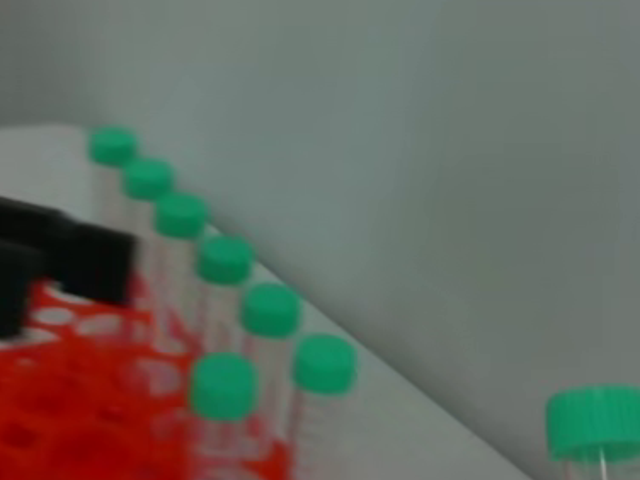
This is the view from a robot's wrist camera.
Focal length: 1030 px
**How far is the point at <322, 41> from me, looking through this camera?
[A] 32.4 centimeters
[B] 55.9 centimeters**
B

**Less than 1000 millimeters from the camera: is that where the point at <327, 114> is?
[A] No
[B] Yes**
B

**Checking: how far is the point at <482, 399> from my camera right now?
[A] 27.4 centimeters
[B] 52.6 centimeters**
B

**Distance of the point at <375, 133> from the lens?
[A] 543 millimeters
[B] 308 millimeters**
A

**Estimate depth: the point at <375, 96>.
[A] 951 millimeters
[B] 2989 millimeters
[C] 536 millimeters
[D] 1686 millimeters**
C

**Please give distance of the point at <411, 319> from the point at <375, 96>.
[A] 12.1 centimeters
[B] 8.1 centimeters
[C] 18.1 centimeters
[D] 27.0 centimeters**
A

